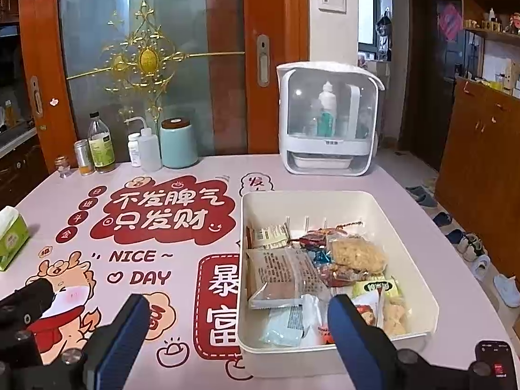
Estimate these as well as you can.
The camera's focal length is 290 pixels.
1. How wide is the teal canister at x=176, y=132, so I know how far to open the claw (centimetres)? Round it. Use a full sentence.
The teal canister at x=176, y=132 is roughly 10cm across.
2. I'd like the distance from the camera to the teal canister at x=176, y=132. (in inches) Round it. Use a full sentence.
From where the picture was taken, the teal canister at x=176, y=132 is about 30in away.
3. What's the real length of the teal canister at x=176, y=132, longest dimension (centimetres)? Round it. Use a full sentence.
Taking its longest dimension, the teal canister at x=176, y=132 measures about 15cm.
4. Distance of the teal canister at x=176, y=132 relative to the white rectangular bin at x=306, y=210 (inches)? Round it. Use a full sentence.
A straight line from the white rectangular bin at x=306, y=210 to the teal canister at x=176, y=132 would be 18in long.
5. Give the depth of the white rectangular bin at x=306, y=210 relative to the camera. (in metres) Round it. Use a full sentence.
The distance from the camera to the white rectangular bin at x=306, y=210 is 0.53m.
